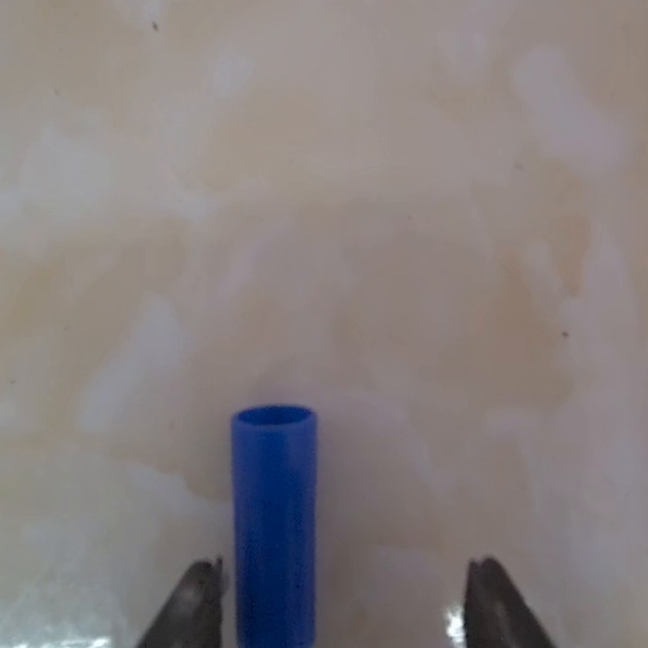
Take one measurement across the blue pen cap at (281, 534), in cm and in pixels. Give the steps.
True span: about 1.3 cm
Opposite edges: (234, 534), (314, 534)
Span in the image = 314 - 234 = 80 px
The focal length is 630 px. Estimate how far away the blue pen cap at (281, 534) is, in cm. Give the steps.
Distance from the camera = focal length * true span / span in the image = 630 * 1.3 / 80 = 10.2 cm
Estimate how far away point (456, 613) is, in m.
0.110
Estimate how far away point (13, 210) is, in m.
0.105
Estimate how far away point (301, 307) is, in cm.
10.9
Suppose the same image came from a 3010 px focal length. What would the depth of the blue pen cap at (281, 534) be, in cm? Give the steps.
Distance from the camera = focal length * true span / span in the image = 3010 * 1.3 / 80 = 48.9 cm
